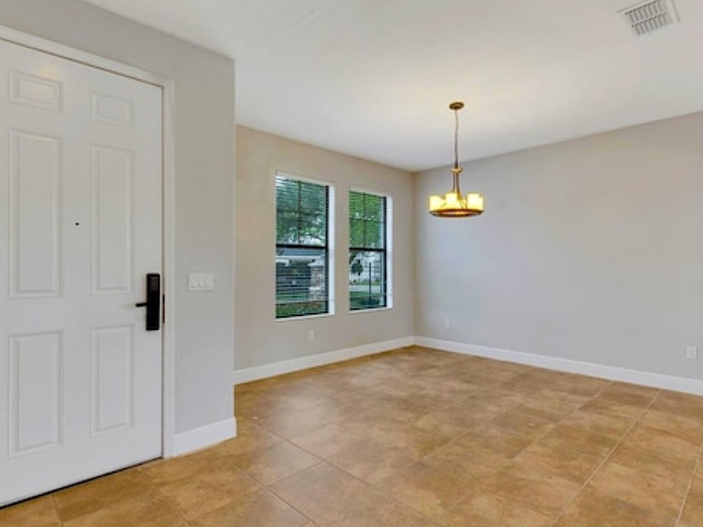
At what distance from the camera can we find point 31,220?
87.2 inches

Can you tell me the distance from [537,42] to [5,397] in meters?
3.72

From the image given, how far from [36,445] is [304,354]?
2.91 metres

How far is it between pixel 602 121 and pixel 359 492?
414 cm

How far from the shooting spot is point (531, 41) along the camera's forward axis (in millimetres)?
2581

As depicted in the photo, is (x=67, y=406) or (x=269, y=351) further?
(x=269, y=351)

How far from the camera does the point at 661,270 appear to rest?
13.1 feet

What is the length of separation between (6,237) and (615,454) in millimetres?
3808

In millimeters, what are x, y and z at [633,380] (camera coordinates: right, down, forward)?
(3013, 1244, 4142)

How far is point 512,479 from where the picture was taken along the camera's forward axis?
2306mm

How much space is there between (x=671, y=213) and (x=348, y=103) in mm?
3415

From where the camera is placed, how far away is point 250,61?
9.81ft

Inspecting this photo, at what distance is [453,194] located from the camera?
3518 millimetres

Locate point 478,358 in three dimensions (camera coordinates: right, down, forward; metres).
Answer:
(1.71, 1.27, 5.29)

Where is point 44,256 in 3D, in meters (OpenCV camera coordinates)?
(-1.65, -0.04, 2.25)

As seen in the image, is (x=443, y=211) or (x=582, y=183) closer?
(x=443, y=211)

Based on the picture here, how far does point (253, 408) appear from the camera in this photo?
354cm

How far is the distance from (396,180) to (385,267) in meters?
1.33

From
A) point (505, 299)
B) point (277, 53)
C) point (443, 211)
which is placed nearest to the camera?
point (277, 53)

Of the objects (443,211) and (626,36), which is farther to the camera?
(443,211)

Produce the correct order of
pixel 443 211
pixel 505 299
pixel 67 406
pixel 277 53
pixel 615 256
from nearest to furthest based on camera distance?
pixel 67 406 → pixel 277 53 → pixel 443 211 → pixel 615 256 → pixel 505 299

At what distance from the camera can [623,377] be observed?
166 inches

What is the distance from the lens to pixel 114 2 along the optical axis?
7.77ft
